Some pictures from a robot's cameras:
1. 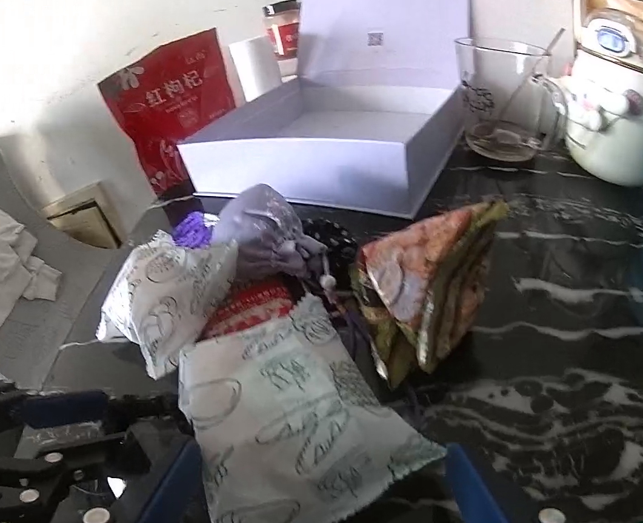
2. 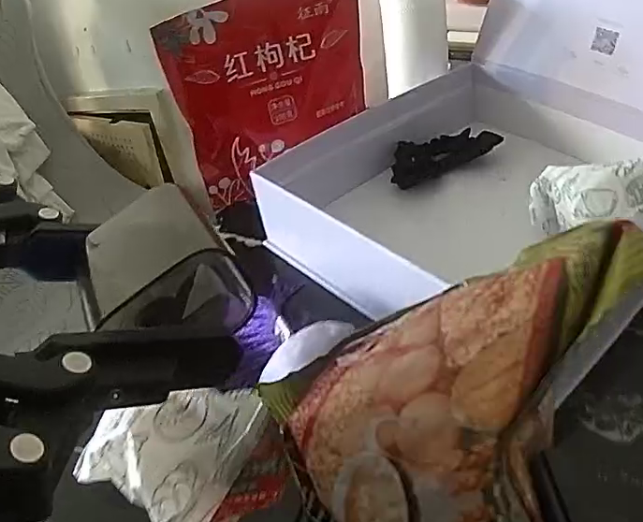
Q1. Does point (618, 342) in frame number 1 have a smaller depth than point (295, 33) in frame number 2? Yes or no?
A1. Yes

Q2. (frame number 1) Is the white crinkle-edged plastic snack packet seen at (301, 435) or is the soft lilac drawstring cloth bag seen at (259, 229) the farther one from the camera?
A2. The soft lilac drawstring cloth bag

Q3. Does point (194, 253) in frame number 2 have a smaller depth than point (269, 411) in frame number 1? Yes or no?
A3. No

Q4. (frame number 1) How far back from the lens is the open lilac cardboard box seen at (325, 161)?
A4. 0.269 m

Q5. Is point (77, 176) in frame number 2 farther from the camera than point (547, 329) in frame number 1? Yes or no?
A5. Yes

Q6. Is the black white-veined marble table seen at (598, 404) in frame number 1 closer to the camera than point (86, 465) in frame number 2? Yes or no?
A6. Yes

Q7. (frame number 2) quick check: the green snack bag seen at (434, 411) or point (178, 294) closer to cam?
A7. The green snack bag seen at (434, 411)

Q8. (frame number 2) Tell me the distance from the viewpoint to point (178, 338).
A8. 0.145 m

